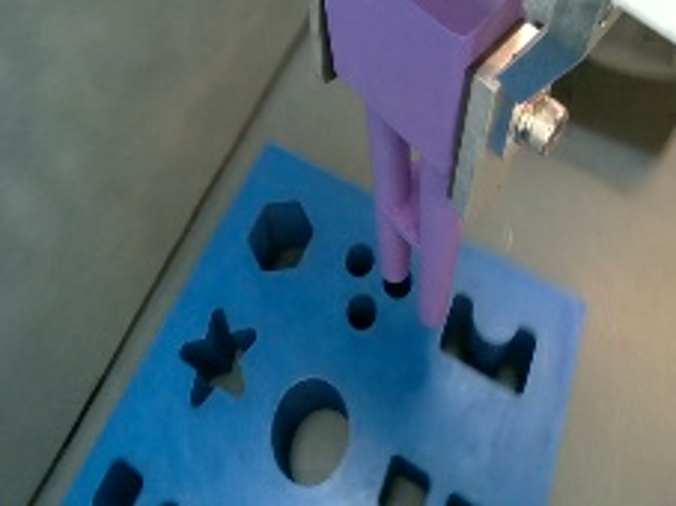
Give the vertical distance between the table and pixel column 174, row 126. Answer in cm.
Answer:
3.9
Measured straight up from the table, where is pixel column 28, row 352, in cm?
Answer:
3.8
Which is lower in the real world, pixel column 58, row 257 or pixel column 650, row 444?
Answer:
pixel column 650, row 444
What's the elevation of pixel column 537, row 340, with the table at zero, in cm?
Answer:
5.0
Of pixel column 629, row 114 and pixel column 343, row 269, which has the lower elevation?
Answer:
pixel column 629, row 114
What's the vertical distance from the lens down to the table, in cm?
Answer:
31.1
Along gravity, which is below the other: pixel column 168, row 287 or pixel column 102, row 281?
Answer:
pixel column 168, row 287
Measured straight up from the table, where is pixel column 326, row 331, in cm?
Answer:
4.9
